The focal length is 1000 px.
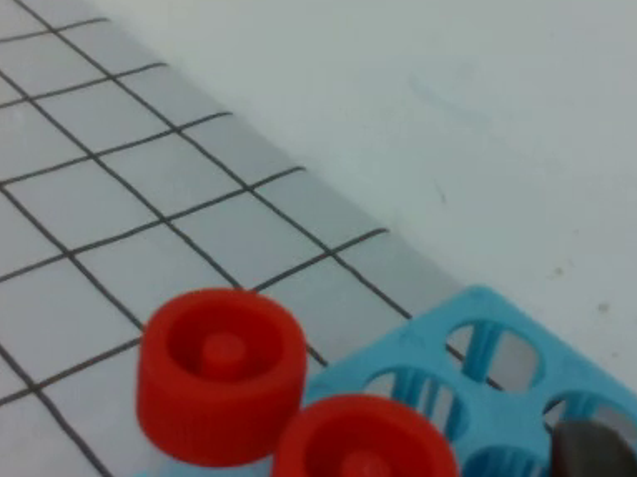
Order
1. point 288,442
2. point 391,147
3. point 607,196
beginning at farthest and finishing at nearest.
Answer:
point 391,147
point 607,196
point 288,442

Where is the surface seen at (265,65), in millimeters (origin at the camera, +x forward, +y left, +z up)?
(387, 21, 67)

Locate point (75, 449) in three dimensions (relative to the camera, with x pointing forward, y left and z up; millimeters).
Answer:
(270, 65, -56)

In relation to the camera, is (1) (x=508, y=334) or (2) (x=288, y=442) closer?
(2) (x=288, y=442)

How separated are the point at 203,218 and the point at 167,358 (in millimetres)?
196

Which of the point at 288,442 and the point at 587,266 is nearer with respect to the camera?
the point at 288,442

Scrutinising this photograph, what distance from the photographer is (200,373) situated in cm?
17.3

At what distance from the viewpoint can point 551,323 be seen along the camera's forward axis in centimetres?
32.1

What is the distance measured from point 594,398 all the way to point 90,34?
295 mm

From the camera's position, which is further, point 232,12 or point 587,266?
point 232,12

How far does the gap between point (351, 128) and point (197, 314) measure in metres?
0.197

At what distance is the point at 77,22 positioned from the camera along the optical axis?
45.7 cm

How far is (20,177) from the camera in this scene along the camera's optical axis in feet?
1.190

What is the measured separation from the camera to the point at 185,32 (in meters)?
0.419

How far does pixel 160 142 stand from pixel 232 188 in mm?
39

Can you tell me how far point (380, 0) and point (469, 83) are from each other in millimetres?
44

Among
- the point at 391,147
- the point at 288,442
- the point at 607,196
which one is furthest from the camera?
the point at 391,147

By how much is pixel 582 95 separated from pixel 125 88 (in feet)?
0.674

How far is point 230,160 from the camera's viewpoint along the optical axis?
38.9 centimetres

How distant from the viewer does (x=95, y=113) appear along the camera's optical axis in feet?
1.317

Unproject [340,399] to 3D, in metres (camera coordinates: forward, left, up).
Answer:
(0.166, -0.004, -0.027)

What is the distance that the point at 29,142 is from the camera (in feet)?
1.247

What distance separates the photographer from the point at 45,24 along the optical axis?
1.484 feet
